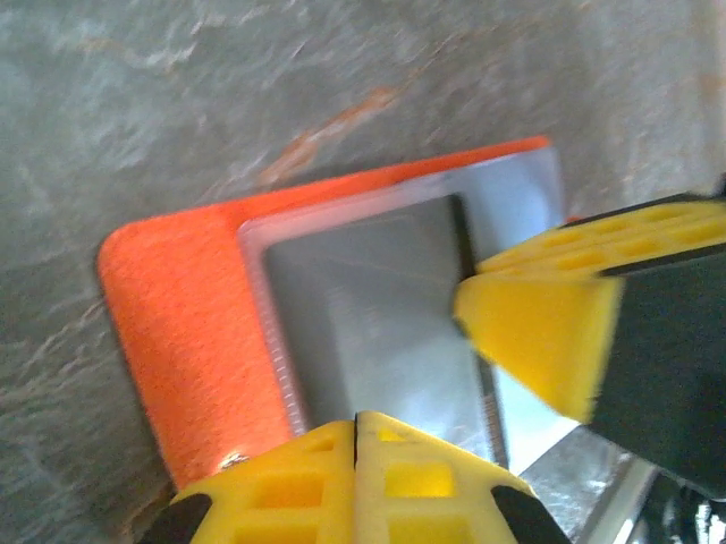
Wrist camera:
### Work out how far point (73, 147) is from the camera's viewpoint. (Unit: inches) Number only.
2.9

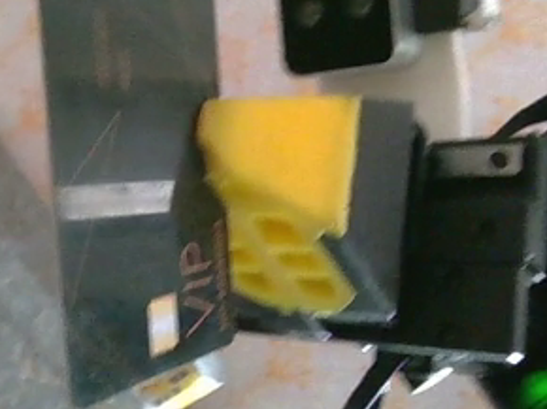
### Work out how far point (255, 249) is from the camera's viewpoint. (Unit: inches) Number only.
7.1

